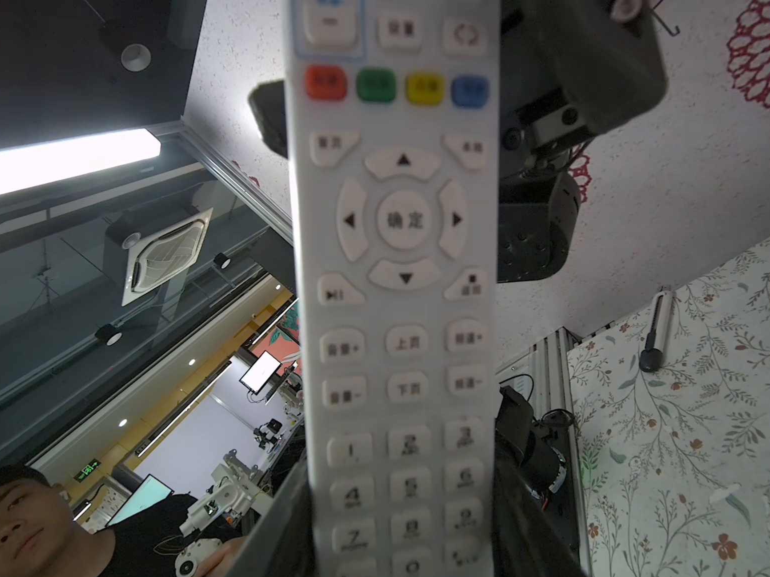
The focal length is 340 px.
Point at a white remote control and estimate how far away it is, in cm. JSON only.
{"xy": [394, 65], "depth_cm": 7.0}
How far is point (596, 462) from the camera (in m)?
0.46
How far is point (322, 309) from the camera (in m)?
0.07
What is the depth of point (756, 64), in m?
0.45
